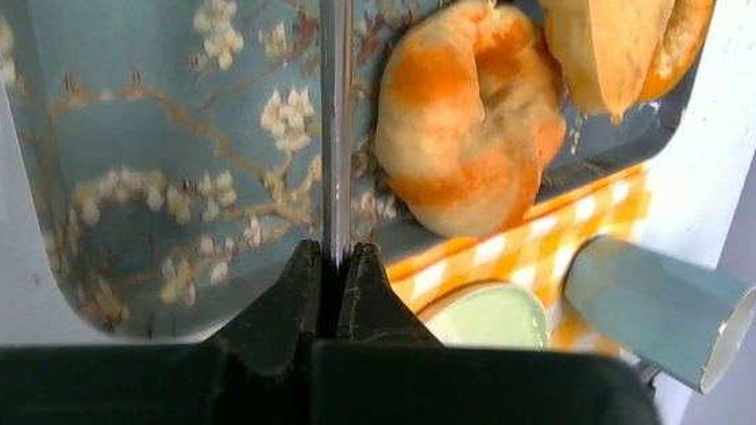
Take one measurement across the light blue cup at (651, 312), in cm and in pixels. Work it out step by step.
Real size ≈ 7.3 cm
Opposite edges: (633, 350), (678, 259)
Size in pixels = sqrt((678 - 633)^2 + (350 - 259)^2) = 102 px
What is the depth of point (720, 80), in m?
0.49
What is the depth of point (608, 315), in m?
0.39
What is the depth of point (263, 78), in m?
0.20
